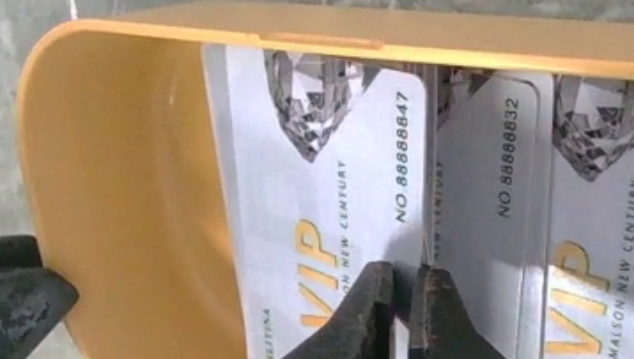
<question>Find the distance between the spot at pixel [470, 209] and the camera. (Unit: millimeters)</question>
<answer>157</answer>
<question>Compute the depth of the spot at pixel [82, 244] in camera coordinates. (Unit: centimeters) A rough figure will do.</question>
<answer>21</answer>
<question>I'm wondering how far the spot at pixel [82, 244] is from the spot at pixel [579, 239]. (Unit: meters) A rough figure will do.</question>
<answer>0.13</answer>
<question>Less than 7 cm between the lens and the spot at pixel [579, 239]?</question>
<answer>no</answer>
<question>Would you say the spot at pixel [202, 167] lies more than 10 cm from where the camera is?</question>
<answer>yes</answer>
